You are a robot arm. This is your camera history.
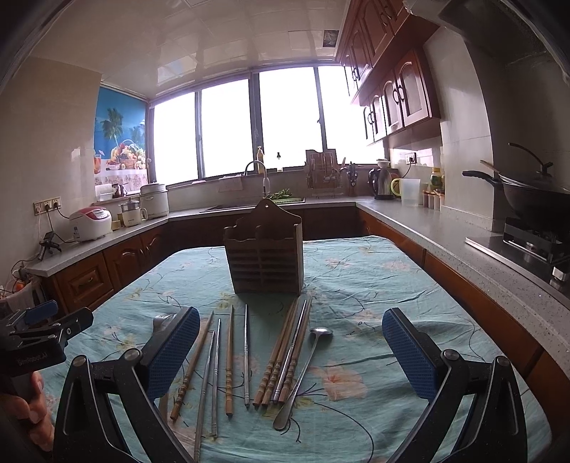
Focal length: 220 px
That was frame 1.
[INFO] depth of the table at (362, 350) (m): 0.24
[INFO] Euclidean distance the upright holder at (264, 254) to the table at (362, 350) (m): 0.23
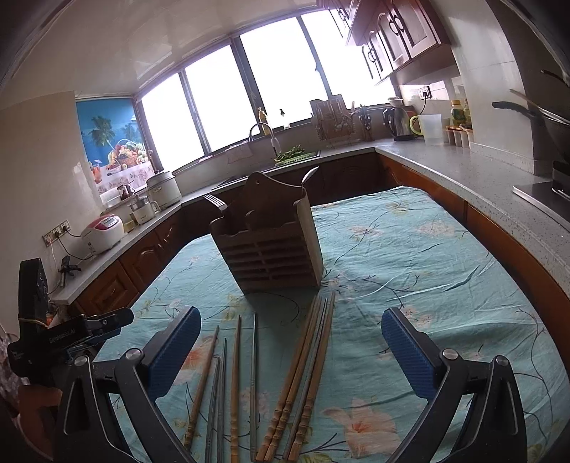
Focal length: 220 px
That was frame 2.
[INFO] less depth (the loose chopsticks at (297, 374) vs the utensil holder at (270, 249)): loose chopsticks
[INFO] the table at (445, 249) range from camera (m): 0.28
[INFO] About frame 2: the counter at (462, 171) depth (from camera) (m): 0.40
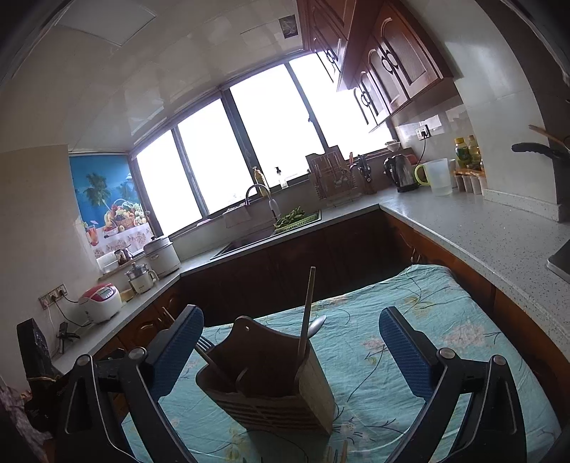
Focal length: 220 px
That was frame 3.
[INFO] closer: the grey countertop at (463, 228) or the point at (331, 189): grey countertop at (463, 228)
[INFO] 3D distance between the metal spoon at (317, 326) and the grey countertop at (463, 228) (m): 0.49
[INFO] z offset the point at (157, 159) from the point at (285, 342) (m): 1.55
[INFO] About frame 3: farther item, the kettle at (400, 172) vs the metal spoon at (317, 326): kettle
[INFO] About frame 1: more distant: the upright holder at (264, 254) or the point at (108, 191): point at (108, 191)
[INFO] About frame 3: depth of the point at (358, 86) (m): 1.14
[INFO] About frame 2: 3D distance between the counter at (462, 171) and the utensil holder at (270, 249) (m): 0.52
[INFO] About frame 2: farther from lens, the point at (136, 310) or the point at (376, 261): point at (136, 310)
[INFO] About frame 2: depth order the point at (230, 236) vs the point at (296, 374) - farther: point at (230, 236)
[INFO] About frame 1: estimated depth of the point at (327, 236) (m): 1.39
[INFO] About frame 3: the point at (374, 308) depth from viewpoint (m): 0.41
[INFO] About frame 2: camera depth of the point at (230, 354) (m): 0.25
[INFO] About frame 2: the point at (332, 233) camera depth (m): 0.44
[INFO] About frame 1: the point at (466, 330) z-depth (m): 0.22
